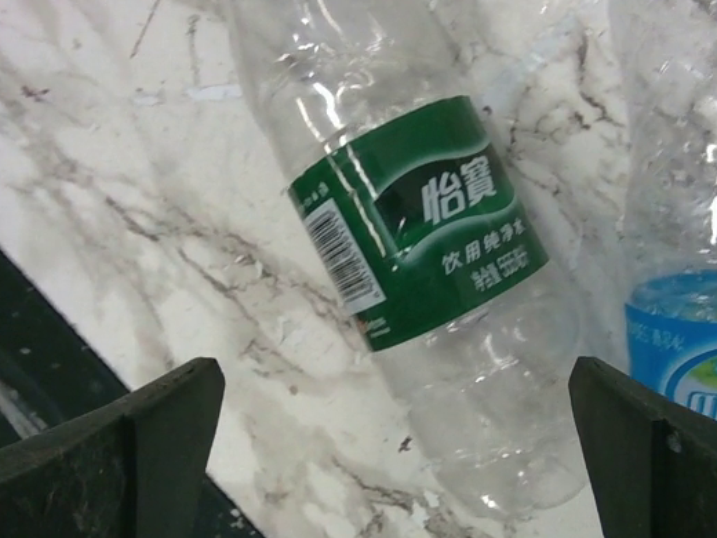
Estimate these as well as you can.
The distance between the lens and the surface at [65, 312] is 301 millimetres.
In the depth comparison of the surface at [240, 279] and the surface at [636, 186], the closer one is the surface at [636, 186].
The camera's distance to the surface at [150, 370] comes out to 288 millimetres.
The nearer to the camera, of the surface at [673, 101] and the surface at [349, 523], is the surface at [673, 101].
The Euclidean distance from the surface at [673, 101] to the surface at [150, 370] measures 245 millimetres.
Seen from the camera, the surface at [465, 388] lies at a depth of 228 millimetres.
